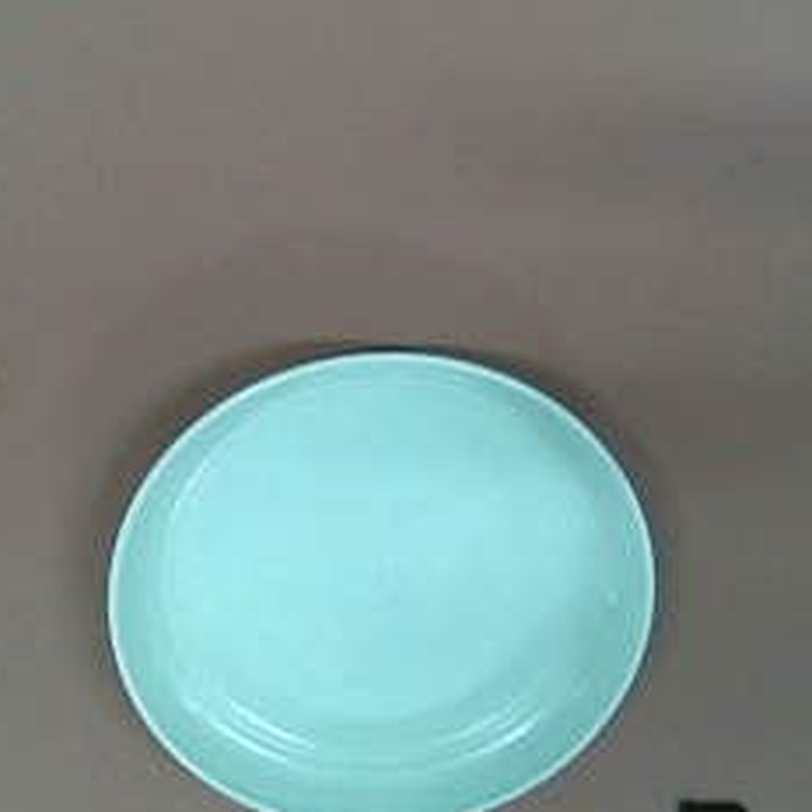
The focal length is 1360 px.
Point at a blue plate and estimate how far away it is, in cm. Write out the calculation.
Pixel: (383, 586)
Opposite edges: (110, 593), (652, 593)
Size in the image = 652 - 110 = 542 px
Actual size ≈ 19.9 cm
Distance from the camera = focal length * actual size / size in the image = 1360 * 19.9 / 542 = 49.9 cm
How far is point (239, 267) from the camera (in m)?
0.47
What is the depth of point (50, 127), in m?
0.45
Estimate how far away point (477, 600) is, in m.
0.52
